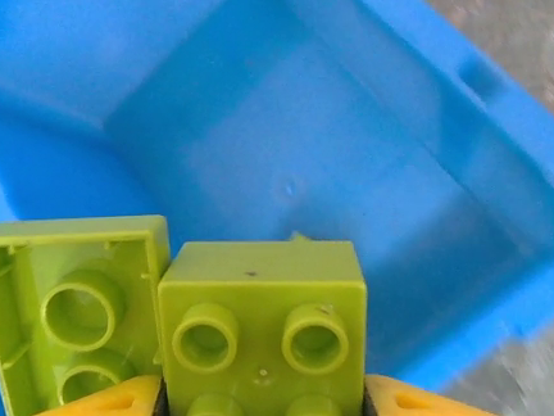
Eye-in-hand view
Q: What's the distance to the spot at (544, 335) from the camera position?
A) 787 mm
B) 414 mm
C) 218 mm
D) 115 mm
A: C)
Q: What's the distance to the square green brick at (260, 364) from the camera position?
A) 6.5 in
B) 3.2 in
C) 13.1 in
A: B)
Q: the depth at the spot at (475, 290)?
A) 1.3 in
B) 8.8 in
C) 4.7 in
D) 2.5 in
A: B)
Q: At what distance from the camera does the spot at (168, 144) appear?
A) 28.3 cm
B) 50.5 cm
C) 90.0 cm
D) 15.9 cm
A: A)
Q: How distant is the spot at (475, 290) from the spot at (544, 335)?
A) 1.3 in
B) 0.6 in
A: A)
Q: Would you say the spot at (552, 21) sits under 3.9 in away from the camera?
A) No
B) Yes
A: A)
